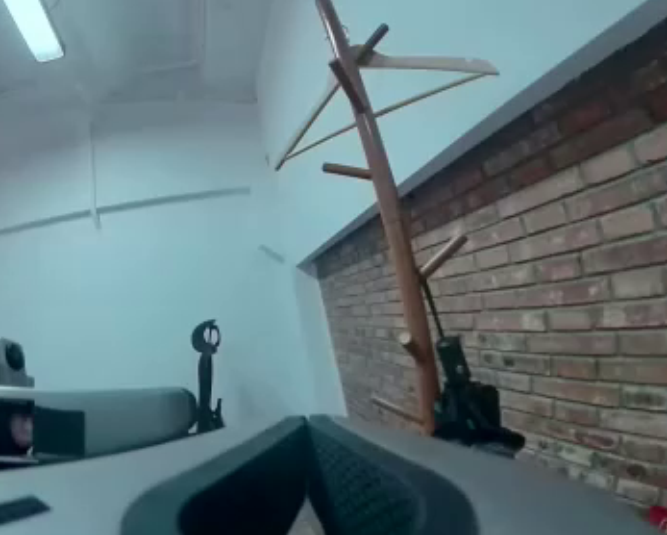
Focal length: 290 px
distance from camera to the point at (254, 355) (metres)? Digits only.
2.05
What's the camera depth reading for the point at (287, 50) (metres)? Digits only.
1.56
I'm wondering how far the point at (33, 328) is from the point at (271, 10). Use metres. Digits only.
2.98
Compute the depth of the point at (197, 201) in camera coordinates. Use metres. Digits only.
2.14
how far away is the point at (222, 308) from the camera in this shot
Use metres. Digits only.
2.05
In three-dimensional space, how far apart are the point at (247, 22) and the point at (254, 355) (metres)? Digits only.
2.58
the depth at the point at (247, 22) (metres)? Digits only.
1.80
